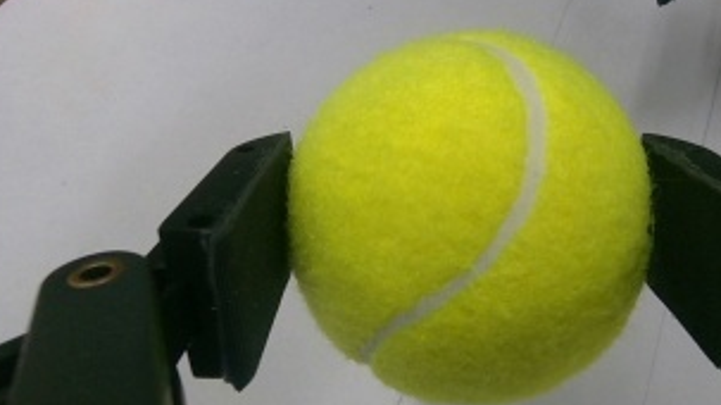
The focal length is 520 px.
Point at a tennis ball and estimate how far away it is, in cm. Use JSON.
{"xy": [469, 215], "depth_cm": 8.2}
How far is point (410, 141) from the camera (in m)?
0.085
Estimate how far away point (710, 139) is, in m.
0.273
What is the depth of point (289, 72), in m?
0.281
